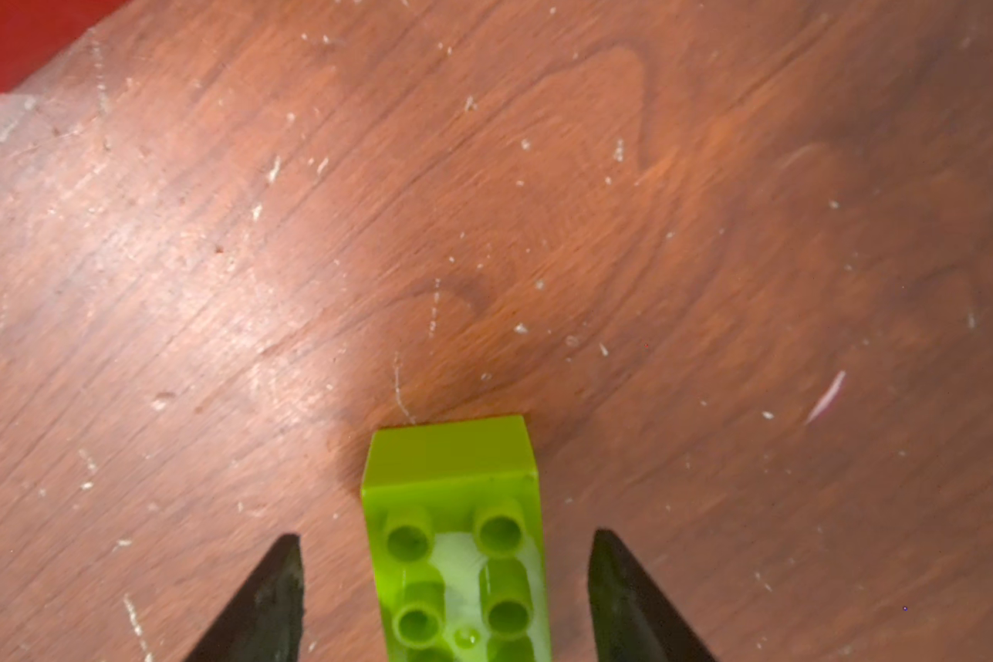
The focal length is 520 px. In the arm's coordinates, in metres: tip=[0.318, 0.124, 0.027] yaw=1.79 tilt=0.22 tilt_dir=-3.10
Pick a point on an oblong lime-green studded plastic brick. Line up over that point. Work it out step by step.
Oblong lime-green studded plastic brick: pixel (459, 618)
Where the gripper would land: (453, 564)
Error right in the image ≈ 0.001 m
Error up in the image ≈ -0.004 m
Image right, in the arm's axes = (cos(yaw), sin(yaw)) = (cos(1.79), sin(1.79)) = (-0.217, 0.976)
Image up, in the arm's axes = (-sin(yaw), cos(yaw)) = (-0.976, -0.217)
Move = error right × image right + error up × image up = 0.001 × (-0.217, 0.976) + (-0.004) × (-0.976, -0.217) = (0.004, 0.002) m
Target = tip + move = (0.318, 0.124) + (0.004, 0.002) = (0.322, 0.126) m
Distance to move = √(0.004² + 0.002²) = 0.004 m
Lined up already (within 0.02 m)? 0.004 < 0.02, so yes
